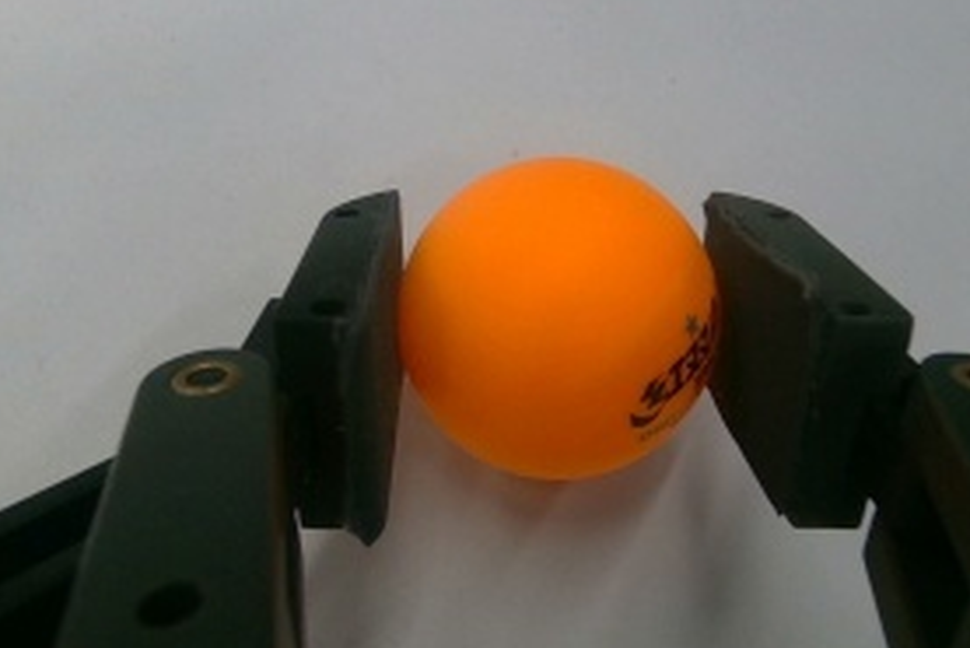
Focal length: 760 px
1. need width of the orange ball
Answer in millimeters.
35
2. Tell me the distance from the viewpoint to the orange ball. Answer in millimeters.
75
